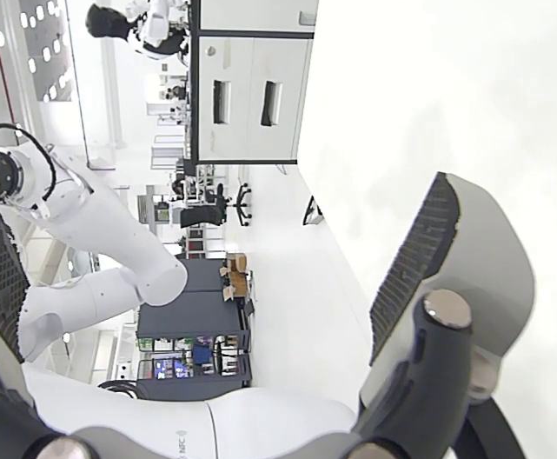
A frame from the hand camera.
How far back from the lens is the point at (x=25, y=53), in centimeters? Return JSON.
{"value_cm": 596.2}

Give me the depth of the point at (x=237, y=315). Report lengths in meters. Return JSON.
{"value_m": 5.035}

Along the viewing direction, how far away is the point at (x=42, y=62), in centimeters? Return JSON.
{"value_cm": 612.0}

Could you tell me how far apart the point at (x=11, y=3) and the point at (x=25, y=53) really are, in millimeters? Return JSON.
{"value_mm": 756}

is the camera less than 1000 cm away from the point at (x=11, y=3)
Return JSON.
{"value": true}

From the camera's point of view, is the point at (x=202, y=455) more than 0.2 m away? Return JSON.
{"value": true}

